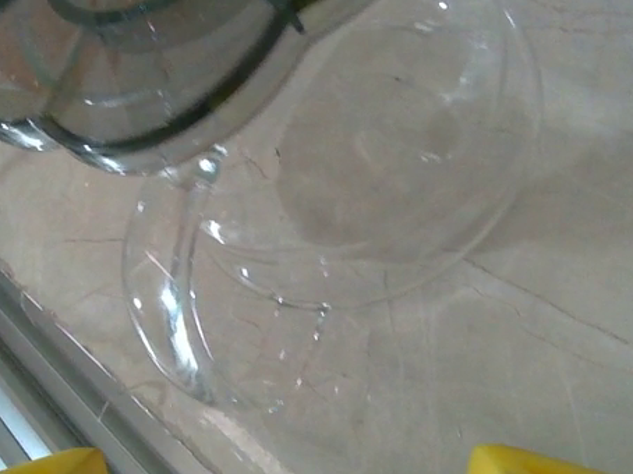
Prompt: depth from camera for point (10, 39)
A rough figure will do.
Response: 9 cm

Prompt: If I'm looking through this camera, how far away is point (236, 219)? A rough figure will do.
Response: 19 cm

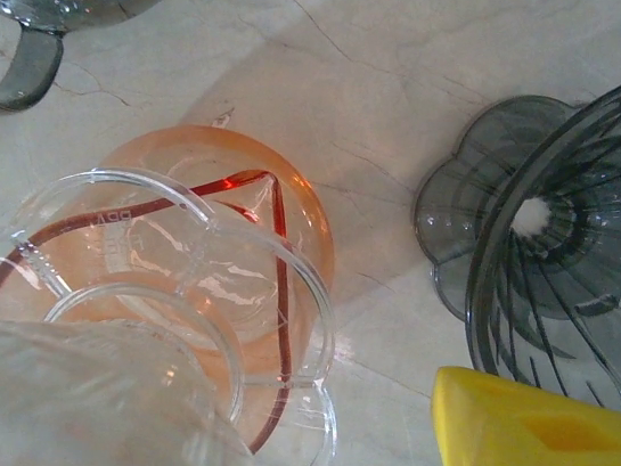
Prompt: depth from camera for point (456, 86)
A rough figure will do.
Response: 17 cm

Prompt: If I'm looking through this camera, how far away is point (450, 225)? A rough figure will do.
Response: 18 cm

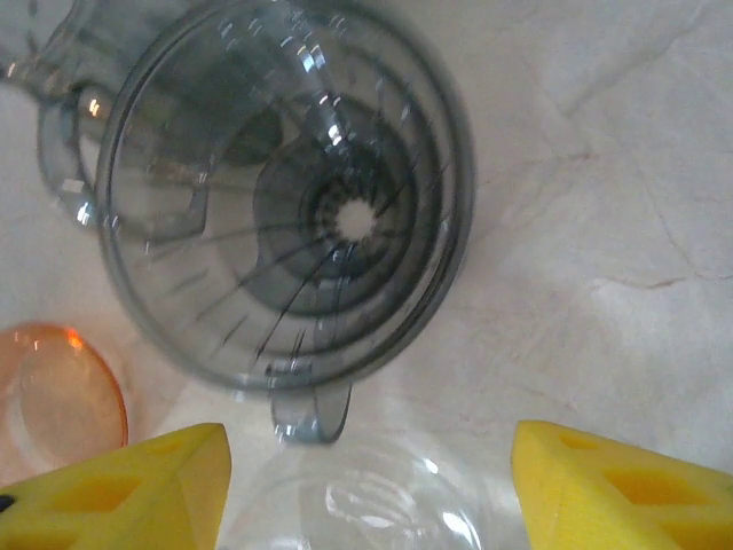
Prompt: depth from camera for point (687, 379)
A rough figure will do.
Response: 16 cm

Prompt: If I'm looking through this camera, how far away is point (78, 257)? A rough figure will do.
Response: 24 cm

